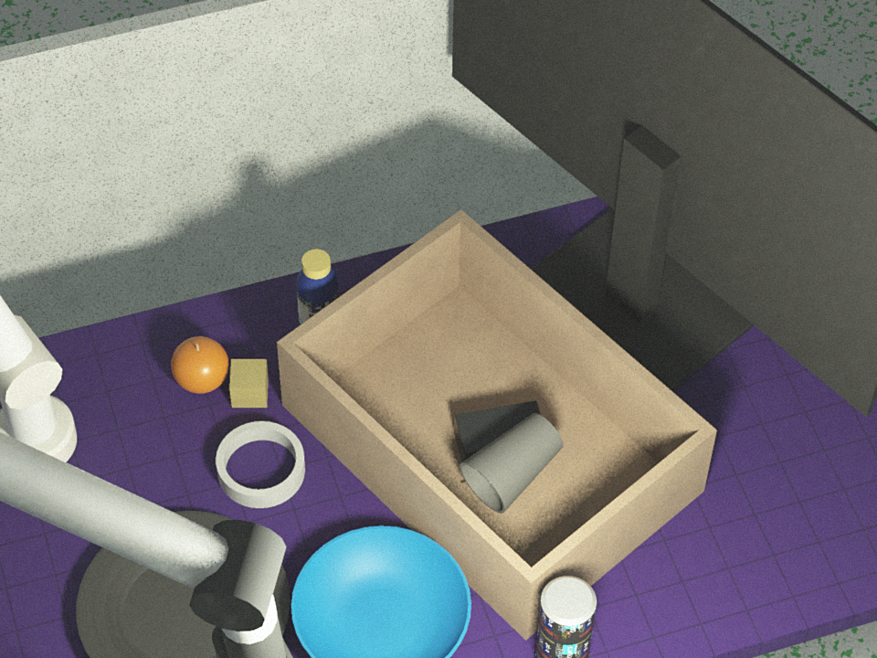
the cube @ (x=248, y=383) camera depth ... 2.37 meters
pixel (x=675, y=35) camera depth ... 2.13 meters
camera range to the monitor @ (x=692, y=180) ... 2.25 meters
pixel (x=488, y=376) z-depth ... 2.42 meters
